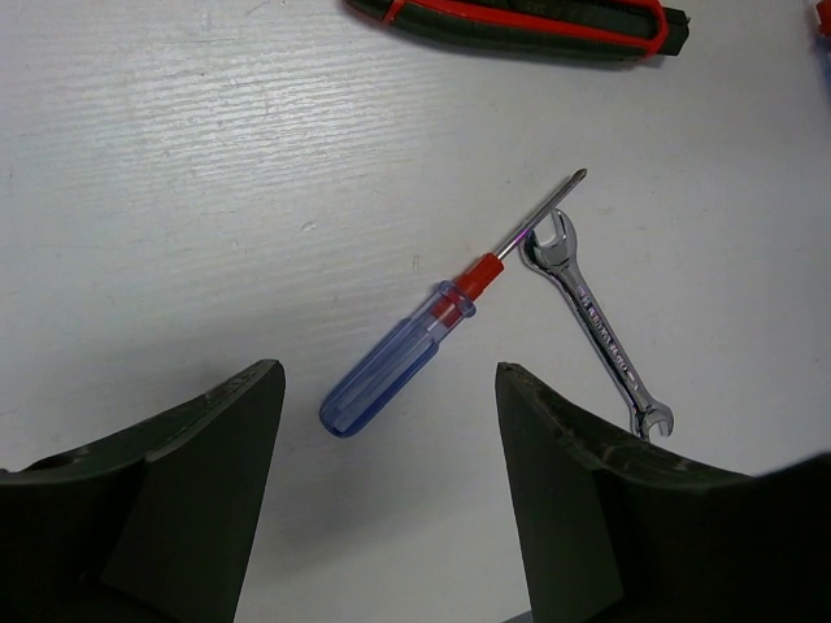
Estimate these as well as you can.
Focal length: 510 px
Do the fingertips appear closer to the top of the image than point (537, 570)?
Yes.
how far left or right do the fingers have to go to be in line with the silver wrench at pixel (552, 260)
It comes to 7.5 centimetres to the right.
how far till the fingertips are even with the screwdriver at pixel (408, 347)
4.5 centimetres along the approach axis.
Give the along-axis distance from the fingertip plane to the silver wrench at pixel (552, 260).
It's 9.4 centimetres.
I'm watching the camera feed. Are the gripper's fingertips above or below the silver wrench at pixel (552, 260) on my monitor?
In the image, the gripper's fingertips are below the silver wrench at pixel (552, 260).
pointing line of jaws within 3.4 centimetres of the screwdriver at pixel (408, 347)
No
